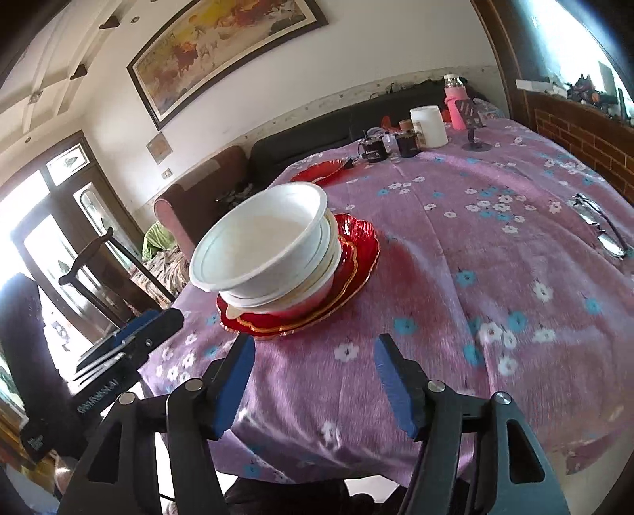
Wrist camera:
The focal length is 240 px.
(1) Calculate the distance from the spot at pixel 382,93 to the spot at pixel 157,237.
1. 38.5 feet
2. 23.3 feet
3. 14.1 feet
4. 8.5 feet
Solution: 4
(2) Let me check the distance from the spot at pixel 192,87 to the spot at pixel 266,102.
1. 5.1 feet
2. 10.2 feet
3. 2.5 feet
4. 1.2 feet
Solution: 3
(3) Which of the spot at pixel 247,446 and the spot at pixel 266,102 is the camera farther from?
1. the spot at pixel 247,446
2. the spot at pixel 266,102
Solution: 2
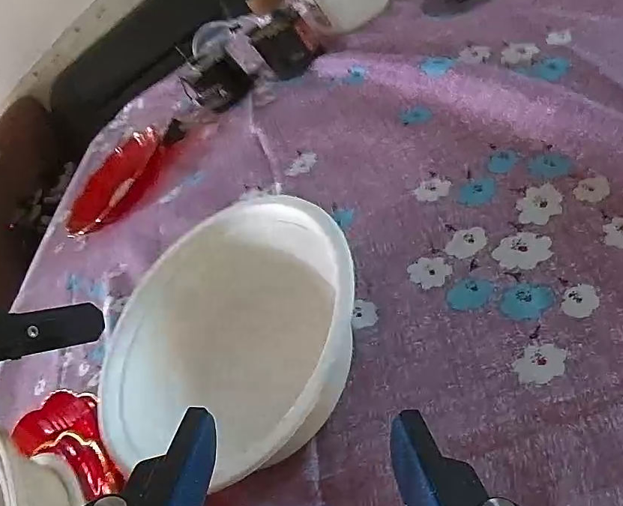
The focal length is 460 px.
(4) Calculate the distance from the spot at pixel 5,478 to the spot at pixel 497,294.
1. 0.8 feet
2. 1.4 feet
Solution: 1
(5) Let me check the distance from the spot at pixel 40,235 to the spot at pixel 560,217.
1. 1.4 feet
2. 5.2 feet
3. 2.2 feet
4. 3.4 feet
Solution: 2
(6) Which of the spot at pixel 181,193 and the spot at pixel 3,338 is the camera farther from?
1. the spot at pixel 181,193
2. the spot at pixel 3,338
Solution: 1
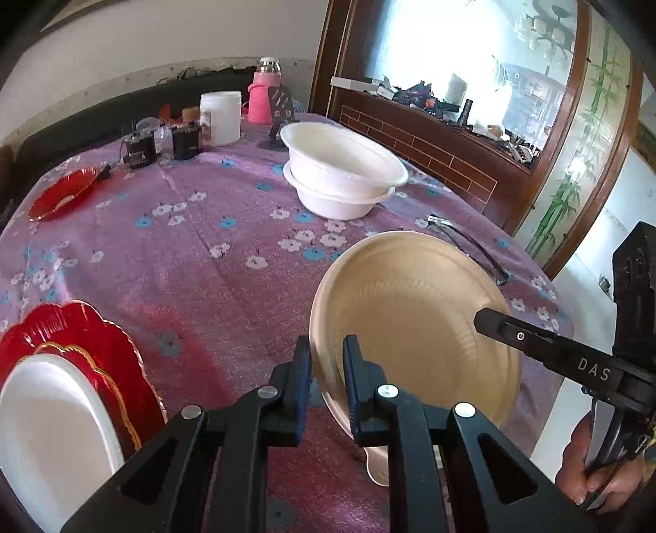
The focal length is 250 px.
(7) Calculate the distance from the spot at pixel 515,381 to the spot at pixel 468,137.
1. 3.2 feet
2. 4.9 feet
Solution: 1
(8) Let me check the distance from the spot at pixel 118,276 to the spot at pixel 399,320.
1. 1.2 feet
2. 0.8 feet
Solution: 2
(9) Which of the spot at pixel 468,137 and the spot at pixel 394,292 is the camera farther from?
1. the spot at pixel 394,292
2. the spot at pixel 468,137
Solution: 2
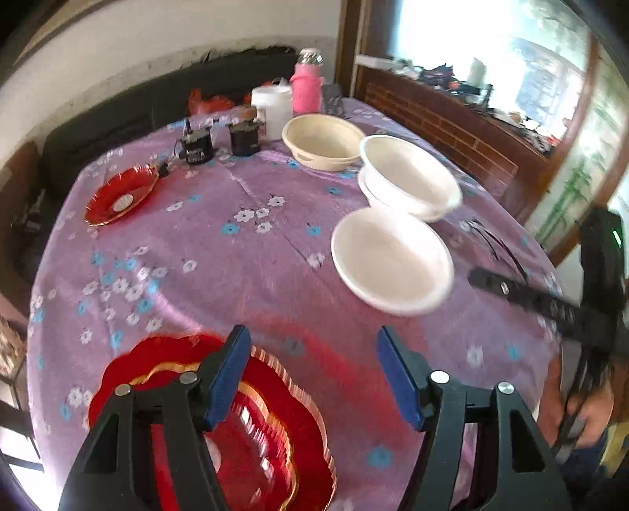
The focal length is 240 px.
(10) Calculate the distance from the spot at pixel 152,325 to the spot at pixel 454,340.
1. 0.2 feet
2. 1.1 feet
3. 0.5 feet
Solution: 2
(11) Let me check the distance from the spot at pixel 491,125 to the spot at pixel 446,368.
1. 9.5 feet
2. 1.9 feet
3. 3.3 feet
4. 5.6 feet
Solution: 3
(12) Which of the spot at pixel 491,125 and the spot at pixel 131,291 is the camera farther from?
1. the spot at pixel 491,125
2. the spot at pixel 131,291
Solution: 1
